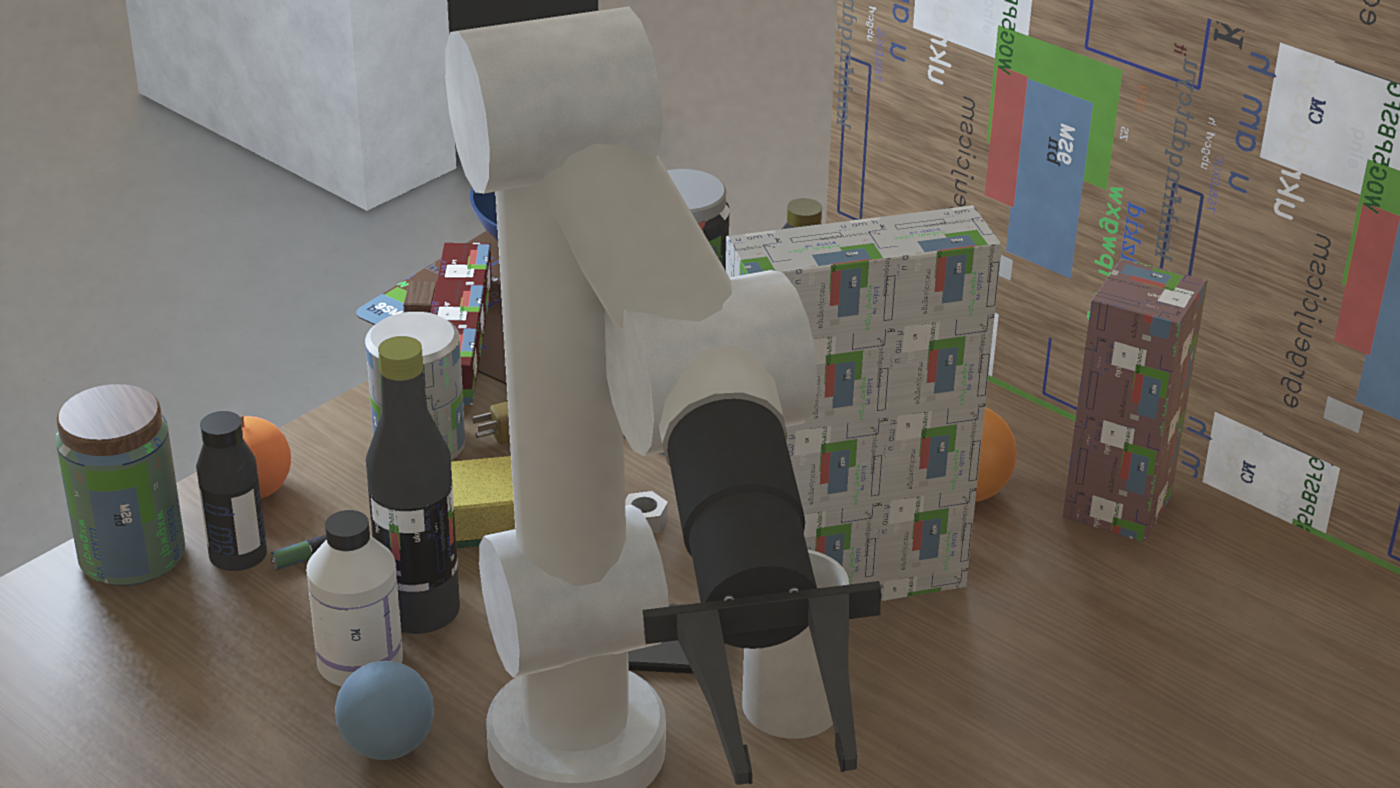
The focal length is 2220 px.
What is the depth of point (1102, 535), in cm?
173.5
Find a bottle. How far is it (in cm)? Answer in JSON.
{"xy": [353, 599], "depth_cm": 153.3}
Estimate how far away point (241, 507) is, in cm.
165.4
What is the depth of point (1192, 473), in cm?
216.9
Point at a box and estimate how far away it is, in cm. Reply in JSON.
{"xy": [1133, 397], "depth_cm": 166.5}
